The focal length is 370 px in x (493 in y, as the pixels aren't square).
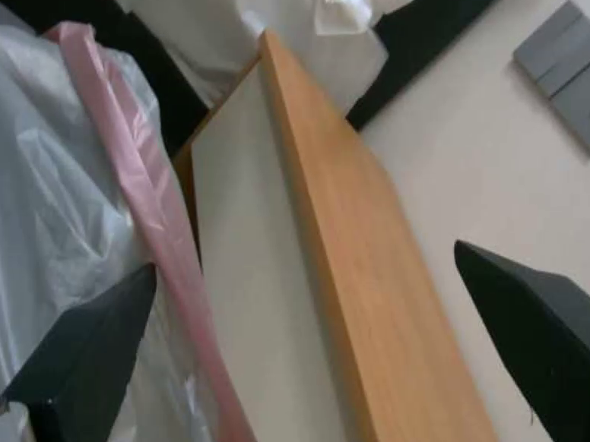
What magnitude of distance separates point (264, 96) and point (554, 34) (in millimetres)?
450

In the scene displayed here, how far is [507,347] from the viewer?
0.331ft

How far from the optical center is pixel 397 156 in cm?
68.4

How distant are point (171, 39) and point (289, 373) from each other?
0.36 metres

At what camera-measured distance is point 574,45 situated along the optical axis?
541mm

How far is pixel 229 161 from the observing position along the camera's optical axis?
436mm

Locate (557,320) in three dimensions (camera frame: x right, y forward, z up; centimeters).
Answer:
(5.7, 8.3, -1.6)

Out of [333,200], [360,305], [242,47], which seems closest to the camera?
[360,305]

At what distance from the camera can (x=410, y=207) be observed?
642 mm

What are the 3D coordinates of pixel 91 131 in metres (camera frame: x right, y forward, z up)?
(-0.070, 0.123, 0.023)

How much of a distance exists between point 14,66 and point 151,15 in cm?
38.6

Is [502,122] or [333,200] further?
[502,122]

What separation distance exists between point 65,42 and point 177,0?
0.38m

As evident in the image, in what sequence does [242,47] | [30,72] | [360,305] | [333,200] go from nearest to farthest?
[30,72]
[360,305]
[333,200]
[242,47]

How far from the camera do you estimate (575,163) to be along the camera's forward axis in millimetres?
509

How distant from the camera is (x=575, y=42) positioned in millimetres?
541

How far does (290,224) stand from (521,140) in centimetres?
40.9

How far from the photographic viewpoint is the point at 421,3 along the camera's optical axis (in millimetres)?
631

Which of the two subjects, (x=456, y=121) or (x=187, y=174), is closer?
(x=187, y=174)

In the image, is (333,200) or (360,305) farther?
(333,200)

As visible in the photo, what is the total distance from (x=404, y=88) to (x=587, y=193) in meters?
0.32

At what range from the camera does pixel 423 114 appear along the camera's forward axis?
66.9 centimetres

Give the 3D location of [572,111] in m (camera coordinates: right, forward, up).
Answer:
(0.381, 0.522, 0.113)
